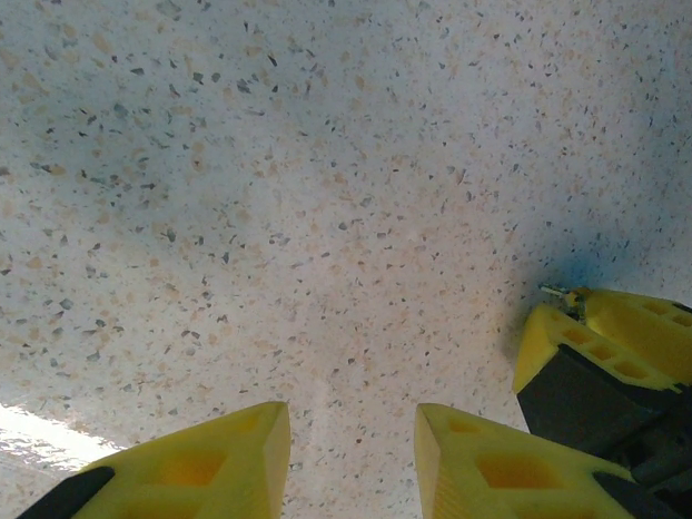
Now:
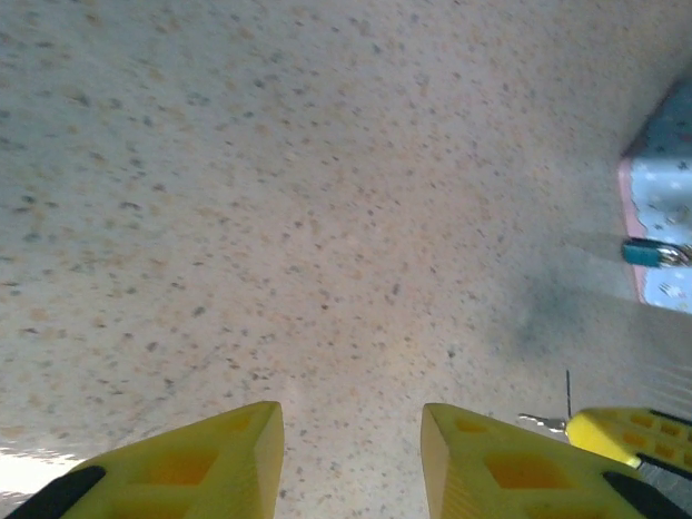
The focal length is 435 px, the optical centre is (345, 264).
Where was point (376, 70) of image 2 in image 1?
[465, 217]
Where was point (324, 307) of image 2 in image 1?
[358, 441]
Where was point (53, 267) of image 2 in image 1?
[106, 385]
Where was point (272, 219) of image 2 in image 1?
[325, 354]
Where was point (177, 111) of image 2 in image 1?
[256, 249]
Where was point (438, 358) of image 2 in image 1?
hidden
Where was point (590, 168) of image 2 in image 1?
hidden
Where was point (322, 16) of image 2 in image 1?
[421, 163]
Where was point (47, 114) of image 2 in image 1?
[135, 247]
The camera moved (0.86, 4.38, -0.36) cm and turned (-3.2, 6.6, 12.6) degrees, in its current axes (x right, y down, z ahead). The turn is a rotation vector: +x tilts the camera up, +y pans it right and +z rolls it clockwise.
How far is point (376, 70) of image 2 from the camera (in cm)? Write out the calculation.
Same point in image 1: (465, 217)
Lens distortion: small
Without the rotation = (465, 217) rotated by (3.2, -6.6, -12.6) degrees = (398, 174)
Shift in y = 174 - 70 = 104 px
Pixels from centre = 174 - 264 = -90 px
Depth = (focal length * move down - pixels from centre * move ahead) / shift = (435 * 4.38 - (-90) * (-0.36)) / 104 = (1905.3 - 32.4) / 104 = 1872.9 / 104 = 18.0 cm
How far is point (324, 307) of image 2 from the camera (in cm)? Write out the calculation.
Same point in image 1: (358, 441)
Lens distortion: small
Without the rotation = (358, 441) rotated by (3.2, -6.6, -12.6) degrees = (343, 412)
Shift in y = 412 - 307 = 105 px
Pixels from centre = 412 - 264 = 148 px
Depth = (focal length * move down - pixels from centre * move ahead) / shift = (435 * 4.38 - 148 * (-0.36)) / 105 = (1905.3 - (-53.28)) / 105 = 1958.58 / 105 = 18.7 cm
